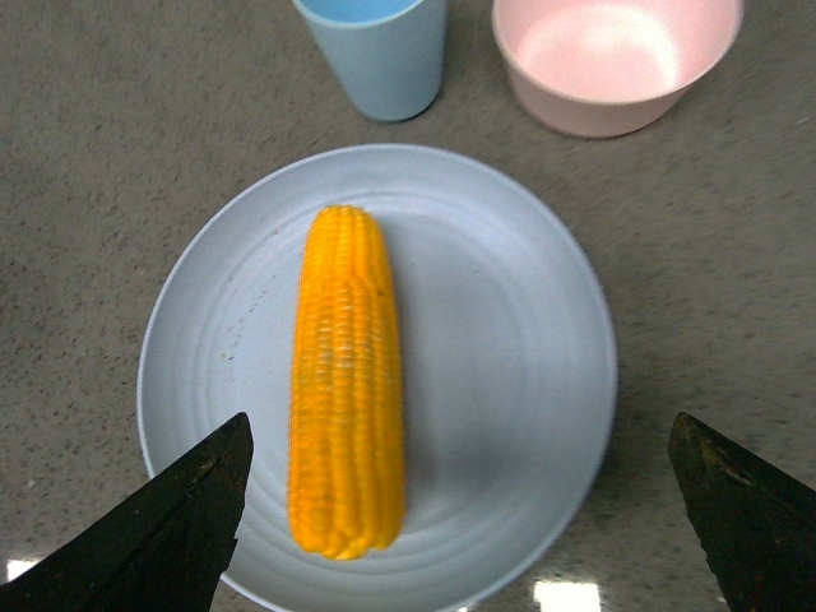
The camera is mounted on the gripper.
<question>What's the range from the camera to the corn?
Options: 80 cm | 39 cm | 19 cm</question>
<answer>19 cm</answer>
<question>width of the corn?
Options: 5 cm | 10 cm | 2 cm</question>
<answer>5 cm</answer>
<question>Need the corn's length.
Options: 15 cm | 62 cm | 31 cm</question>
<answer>15 cm</answer>
